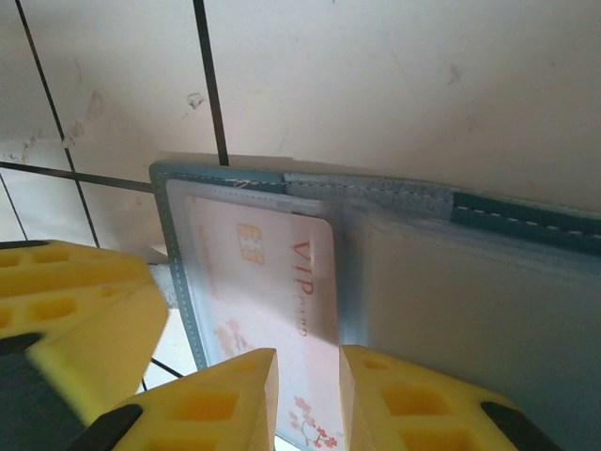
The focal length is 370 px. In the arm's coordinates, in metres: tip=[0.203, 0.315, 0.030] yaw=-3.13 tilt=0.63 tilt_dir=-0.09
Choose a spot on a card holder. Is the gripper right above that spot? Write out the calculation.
Card holder: pixel (474, 287)
Where the gripper would land: (332, 341)
Gap right in the image ≈ 0.032 m
Gap up in the image ≈ 0.028 m
Image right, in the arm's axes = (cos(yaw), sin(yaw)) = (cos(-3.13), sin(-3.13)) = (-1.000, -0.012)
Image up, in the arm's axes = (-sin(yaw), cos(yaw)) = (0.012, -1.000)
Move = gap right × image right + gap up × image up = 0.032 × (-1.000, -0.012) + 0.028 × (0.012, -1.000) = (-0.032, -0.028) m
Target = tip + move = (0.203, 0.315) + (-0.032, -0.028) = (0.171, 0.287) m
Length of the move = √((-0.032)² + (-0.028)²) = 0.043 m
Lined up (within 0.02 m)? 0.043 ≥ 0.02, so no
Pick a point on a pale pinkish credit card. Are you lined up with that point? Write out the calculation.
Pale pinkish credit card: pixel (266, 258)
Where the gripper would land: (332, 341)
Gap right in the image ≈ -0.022 m
Gap up in the image ≈ 0.019 m
Image right, in the arm's axes = (cos(yaw), sin(yaw)) = (cos(-3.13), sin(-3.13)) = (-1.000, -0.012)
Image up, in the arm's axes = (-sin(yaw), cos(yaw)) = (0.012, -1.000)
Move = gap right × image right + gap up × image up = -0.022 × (-1.000, -0.012) + 0.019 × (0.012, -1.000) = (0.022, -0.019) m
Target = tip + move = (0.203, 0.315) + (0.022, -0.019) = (0.225, 0.296) m
Length of the move = √(0.022² + (-0.019)²) = 0.029 m
Lined up (within 0.02 m)? 0.029 ≥ 0.02, so no
